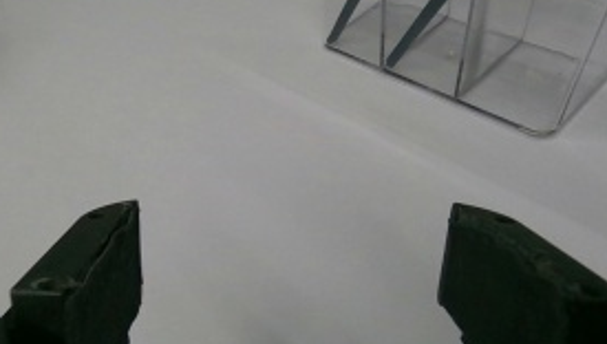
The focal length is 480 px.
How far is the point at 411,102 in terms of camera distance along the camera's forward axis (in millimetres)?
232

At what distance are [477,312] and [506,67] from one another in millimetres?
137

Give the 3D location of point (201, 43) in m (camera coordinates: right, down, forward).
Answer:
(-0.062, -0.078, 0.289)

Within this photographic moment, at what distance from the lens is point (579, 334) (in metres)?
0.07

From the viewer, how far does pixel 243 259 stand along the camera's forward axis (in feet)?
0.60

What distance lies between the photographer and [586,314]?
0.07m

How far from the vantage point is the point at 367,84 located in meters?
0.24

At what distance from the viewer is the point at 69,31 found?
32.2 cm

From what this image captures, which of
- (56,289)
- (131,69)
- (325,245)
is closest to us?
(56,289)

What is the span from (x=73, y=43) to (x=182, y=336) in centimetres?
23.5

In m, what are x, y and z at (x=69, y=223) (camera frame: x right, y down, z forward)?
(-0.105, 0.023, 0.204)

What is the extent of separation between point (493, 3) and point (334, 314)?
0.13m

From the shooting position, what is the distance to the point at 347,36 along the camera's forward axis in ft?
0.85

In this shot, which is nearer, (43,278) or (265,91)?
(43,278)

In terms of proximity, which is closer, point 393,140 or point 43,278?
point 43,278

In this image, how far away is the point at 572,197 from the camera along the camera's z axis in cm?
18.8

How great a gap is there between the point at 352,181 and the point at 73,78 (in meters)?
0.19

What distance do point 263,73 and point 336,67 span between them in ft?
0.13

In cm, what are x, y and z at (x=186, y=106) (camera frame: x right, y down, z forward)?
(-6.2, -3.4, 25.0)

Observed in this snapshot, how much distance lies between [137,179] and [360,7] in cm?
13.3

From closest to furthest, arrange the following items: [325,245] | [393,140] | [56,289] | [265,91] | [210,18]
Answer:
[56,289], [325,245], [393,140], [265,91], [210,18]

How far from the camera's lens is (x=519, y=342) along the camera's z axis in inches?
3.14

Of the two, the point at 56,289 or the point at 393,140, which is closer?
the point at 56,289
